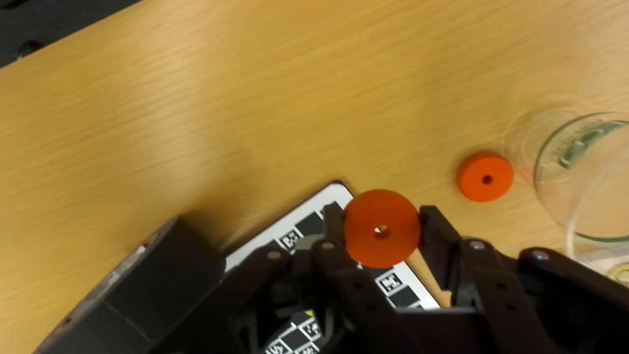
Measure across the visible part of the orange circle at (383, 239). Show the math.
True size ≈ 3.7 cm
Edge pixels: (377, 188), (387, 268)
Size in pixels = √((387 − 377)² + (268 − 188)²) = 81 px
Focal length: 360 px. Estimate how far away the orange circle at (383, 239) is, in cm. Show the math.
Distance from the camera = focal length × true size / size in pixels = 360 × 3.7 / 81 = 16.4 cm
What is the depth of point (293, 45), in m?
0.236
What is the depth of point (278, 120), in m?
0.257
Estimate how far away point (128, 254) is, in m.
0.299
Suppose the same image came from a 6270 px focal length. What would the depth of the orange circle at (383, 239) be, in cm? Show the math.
Distance from the camera = focal length × true size / size in pixels = 6270 × 3.7 / 81 = 286.4 cm
